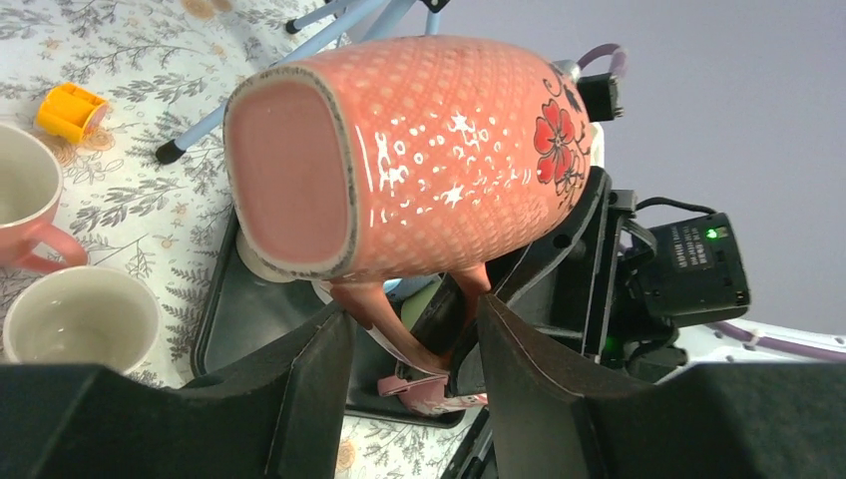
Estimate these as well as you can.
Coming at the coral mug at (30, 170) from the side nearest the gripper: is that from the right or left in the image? Right.
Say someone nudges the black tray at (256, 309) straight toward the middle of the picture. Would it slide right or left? Right.
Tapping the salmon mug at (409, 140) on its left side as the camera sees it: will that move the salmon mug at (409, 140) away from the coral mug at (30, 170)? Yes.
